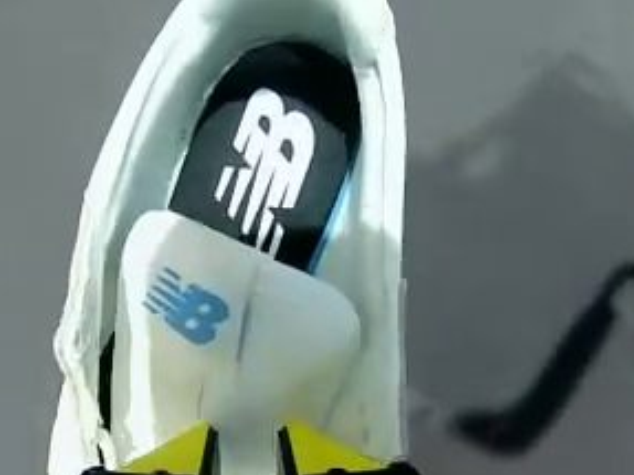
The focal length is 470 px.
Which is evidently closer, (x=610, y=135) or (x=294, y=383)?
(x=294, y=383)

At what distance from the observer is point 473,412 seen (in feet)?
0.670

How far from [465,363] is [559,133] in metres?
0.126

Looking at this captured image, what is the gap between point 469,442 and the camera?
203 mm

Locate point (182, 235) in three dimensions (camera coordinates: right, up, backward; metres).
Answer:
(-0.032, 0.001, -0.108)

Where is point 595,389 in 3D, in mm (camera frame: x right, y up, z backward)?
(152, -78, -210)

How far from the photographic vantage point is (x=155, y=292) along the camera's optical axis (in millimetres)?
104

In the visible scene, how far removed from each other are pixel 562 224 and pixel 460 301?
0.226 feet

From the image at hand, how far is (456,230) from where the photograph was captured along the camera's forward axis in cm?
20.9

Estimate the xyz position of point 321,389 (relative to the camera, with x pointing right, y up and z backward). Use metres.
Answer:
(0.002, -0.035, -0.106)

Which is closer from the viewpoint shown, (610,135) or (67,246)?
(67,246)

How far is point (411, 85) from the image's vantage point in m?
0.213

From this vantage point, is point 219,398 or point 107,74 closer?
point 219,398

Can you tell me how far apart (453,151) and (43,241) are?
0.198 metres

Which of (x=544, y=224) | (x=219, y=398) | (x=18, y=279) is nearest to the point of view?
(x=219, y=398)

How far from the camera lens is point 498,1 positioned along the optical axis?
0.221 meters

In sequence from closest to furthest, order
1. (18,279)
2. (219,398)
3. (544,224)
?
(219,398)
(18,279)
(544,224)

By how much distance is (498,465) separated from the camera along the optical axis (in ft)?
0.667

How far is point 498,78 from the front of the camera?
0.217 metres

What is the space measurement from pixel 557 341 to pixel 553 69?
5.55 inches

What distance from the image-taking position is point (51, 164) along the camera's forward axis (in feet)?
0.645

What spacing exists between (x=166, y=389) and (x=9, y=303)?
142 millimetres

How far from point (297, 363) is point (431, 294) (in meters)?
0.117
